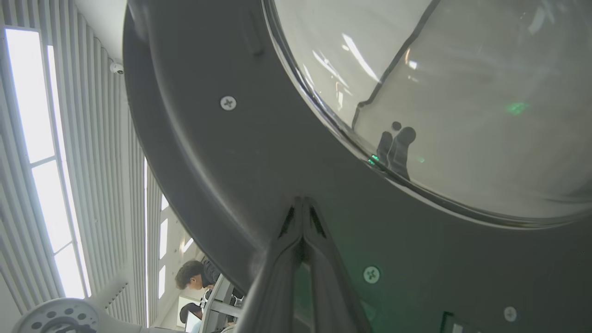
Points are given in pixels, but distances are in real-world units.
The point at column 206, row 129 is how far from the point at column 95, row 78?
231.9 cm.

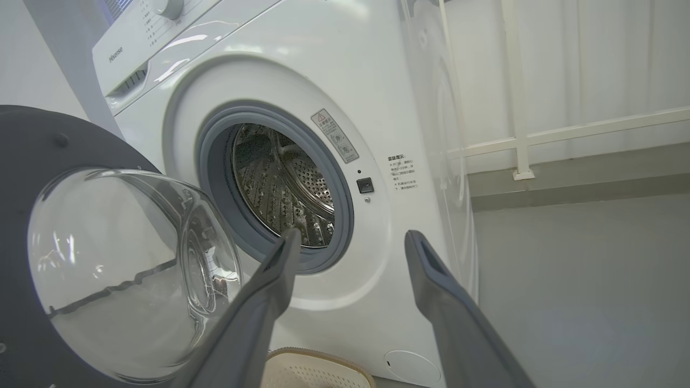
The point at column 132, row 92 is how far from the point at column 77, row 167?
24.8 cm.

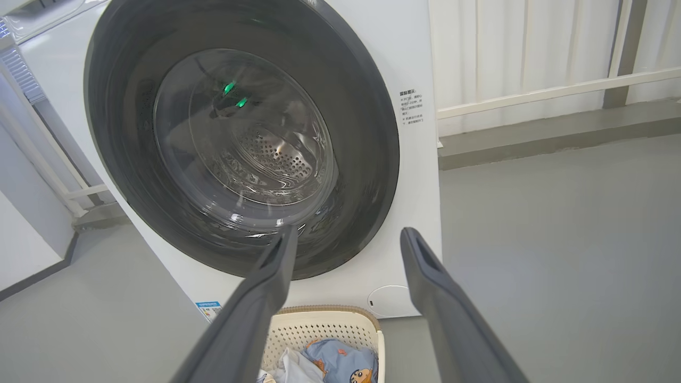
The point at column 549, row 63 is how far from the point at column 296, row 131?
121.4 cm.

